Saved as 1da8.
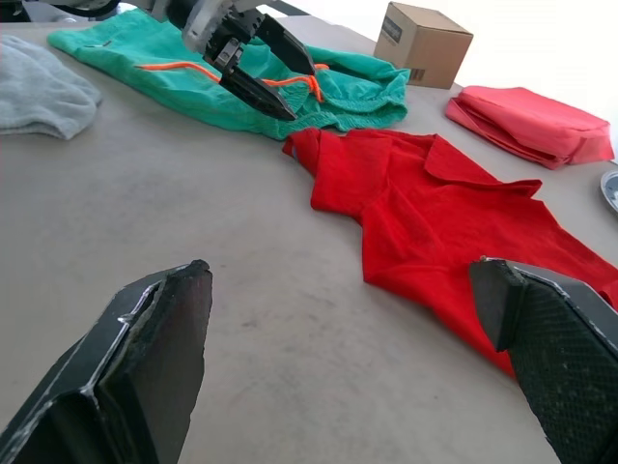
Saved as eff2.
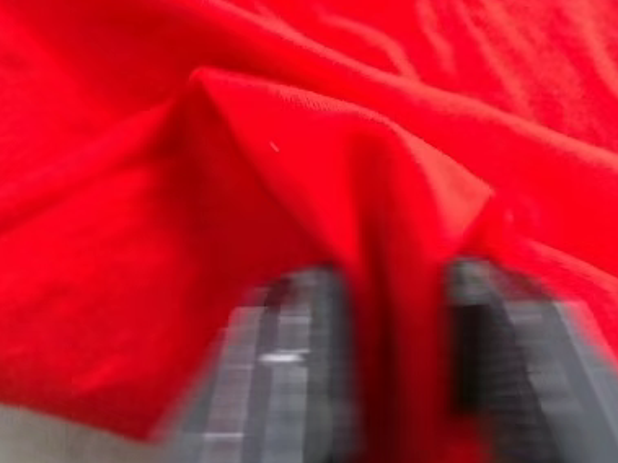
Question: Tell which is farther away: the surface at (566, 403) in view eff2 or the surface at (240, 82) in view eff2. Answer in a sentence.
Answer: Of the surface at (566, 403) in view eff2 and the surface at (240, 82) in view eff2, the one sitting further away is the surface at (240, 82) in view eff2.

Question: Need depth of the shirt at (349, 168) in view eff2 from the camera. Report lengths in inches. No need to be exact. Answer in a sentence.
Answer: The image puts the shirt at (349, 168) in view eff2 at a depth of 4 inches.

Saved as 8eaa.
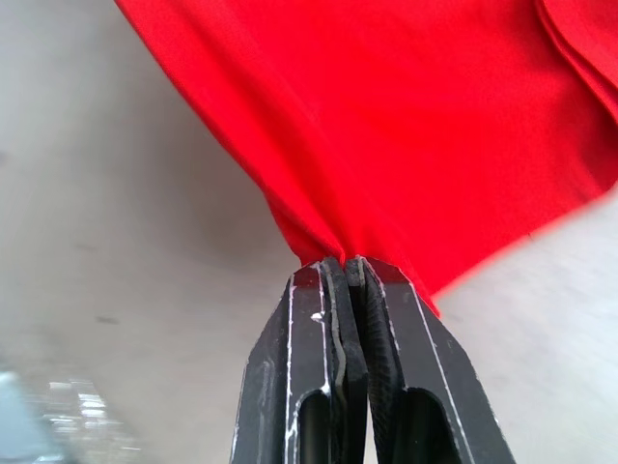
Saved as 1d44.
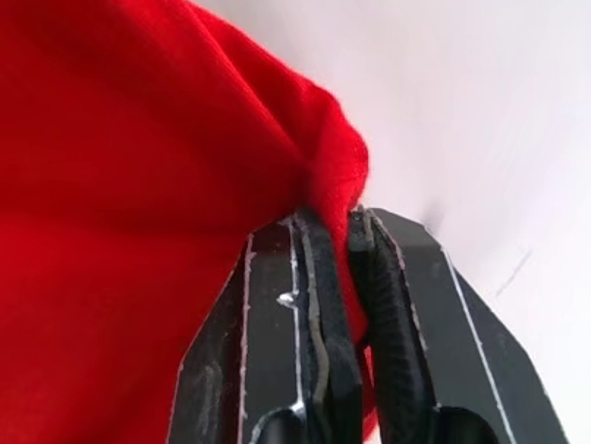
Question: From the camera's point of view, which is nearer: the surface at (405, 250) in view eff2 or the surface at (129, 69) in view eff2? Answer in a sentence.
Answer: Looking at the surface at (405, 250) in view eff2 and the surface at (129, 69) in view eff2, the camera sits closer to the surface at (405, 250) in view eff2.

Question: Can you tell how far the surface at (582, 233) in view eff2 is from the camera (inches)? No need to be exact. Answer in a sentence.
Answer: Along the camera's viewing axis, the surface at (582, 233) in view eff2 is 5 inches out.

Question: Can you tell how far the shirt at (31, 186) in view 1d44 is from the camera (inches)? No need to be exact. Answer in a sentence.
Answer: Relative to the camera, the shirt at (31, 186) in view 1d44 sits at a depth of 3 inches.

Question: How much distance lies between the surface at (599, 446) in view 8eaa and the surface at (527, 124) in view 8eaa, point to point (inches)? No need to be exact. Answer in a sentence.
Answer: As the crow flies, the surface at (599, 446) in view 8eaa to the surface at (527, 124) in view 8eaa is 5 inches.

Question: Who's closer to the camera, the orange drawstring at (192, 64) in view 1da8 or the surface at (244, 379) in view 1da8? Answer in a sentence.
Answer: The nearer to the camera, of the orange drawstring at (192, 64) in view 1da8 and the surface at (244, 379) in view 1da8, is the surface at (244, 379) in view 1da8.

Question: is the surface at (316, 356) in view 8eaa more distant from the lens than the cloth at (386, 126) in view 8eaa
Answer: nope

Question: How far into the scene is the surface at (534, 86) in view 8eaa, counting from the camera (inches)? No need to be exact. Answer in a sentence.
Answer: The distance between the lens and the surface at (534, 86) in view 8eaa is 7 inches.

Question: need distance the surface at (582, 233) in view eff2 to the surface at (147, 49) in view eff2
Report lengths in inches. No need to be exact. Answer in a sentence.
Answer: Measured point to point, the surface at (582, 233) in view eff2 and the surface at (147, 49) in view eff2 are 3 inches apart.

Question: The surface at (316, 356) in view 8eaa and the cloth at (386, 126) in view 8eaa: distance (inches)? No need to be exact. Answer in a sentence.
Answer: The Euclidean distance from the surface at (316, 356) in view 8eaa to the cloth at (386, 126) in view 8eaa measures 5 inches.

